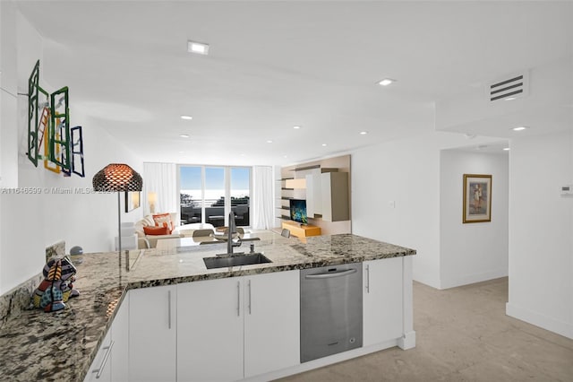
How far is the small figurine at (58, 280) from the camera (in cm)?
141.3
